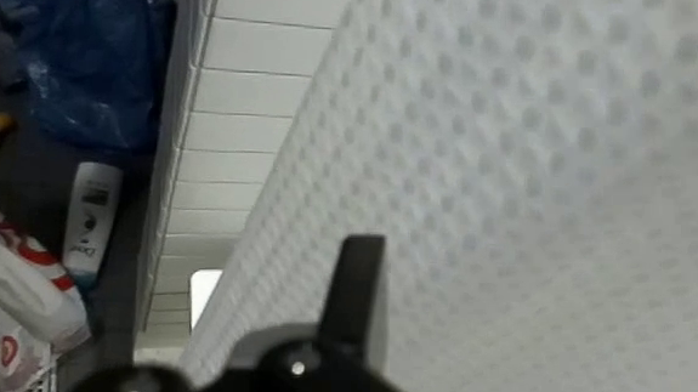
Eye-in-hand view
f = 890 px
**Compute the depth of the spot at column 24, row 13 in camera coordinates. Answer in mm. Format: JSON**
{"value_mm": 1571}

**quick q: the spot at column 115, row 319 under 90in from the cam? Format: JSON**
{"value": true}

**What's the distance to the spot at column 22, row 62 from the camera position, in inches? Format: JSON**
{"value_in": 61.0}

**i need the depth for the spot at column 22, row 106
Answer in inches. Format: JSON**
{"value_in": 62.4}

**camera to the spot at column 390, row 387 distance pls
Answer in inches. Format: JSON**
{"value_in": 4.3}

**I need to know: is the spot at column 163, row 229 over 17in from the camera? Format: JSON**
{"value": true}

